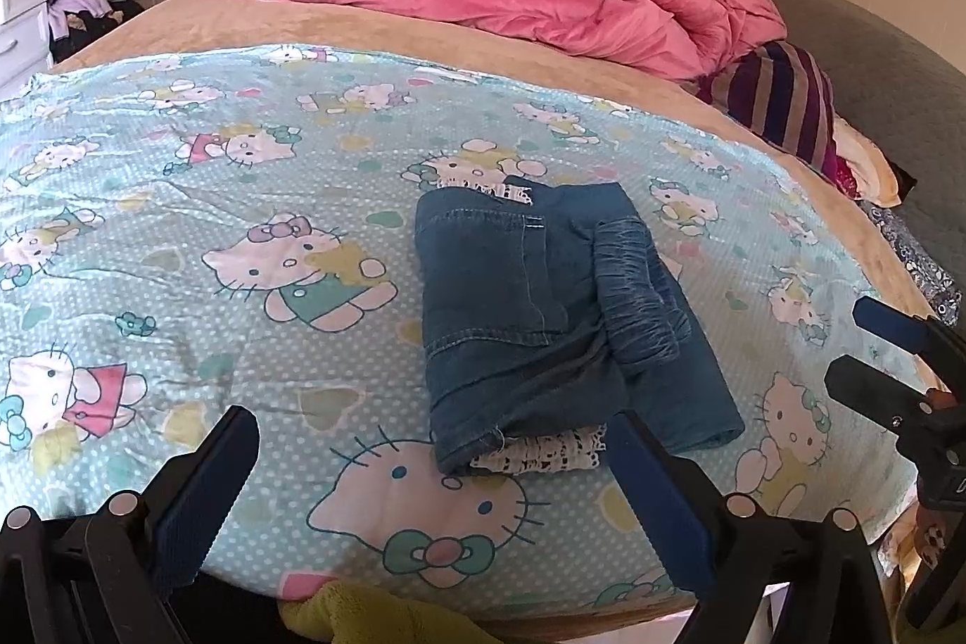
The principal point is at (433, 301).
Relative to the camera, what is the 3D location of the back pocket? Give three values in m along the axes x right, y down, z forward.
(0.028, -0.010, 0.231)
